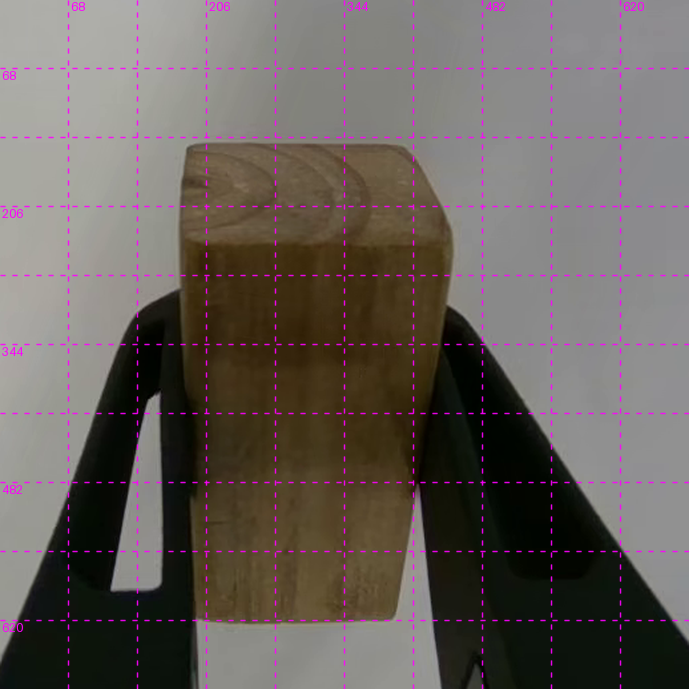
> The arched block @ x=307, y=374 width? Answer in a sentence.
My estimate is 0.030 meters.
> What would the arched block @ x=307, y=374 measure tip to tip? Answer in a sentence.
I make the arched block @ x=307, y=374 about 0.069 meters.
